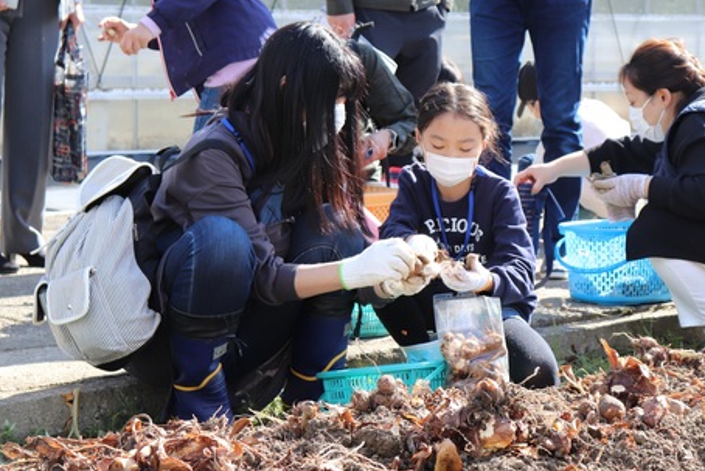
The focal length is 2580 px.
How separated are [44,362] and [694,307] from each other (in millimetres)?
2322

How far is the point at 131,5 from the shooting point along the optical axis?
886 inches

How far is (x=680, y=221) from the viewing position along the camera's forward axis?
870 cm

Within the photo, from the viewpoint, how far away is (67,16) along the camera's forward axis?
11039 millimetres

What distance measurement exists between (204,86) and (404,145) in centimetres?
81

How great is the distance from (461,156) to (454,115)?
0.14 meters

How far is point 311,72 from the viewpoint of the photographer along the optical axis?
275 inches

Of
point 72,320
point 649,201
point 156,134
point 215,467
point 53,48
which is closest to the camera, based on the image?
point 215,467

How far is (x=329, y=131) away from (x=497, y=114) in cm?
414

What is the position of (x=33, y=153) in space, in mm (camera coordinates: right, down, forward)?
(-1360, -351, 10995)

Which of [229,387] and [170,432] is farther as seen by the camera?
[229,387]

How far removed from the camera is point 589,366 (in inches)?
355

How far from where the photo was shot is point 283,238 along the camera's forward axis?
7.43 meters

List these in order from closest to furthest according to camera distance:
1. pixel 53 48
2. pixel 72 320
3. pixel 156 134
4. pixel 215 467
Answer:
pixel 215 467 < pixel 72 320 < pixel 53 48 < pixel 156 134

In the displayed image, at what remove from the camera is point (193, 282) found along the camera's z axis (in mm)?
6680

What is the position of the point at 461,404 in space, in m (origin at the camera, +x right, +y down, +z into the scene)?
(0.23, 0.36, 5.48)

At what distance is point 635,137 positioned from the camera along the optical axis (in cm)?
999

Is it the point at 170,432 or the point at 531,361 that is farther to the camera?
the point at 531,361

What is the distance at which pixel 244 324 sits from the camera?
7351mm

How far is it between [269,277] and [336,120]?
1.99 feet

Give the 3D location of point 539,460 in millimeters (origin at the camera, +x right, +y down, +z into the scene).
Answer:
(397, 478, 5465)

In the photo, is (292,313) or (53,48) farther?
(53,48)

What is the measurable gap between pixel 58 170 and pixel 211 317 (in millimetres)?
4441
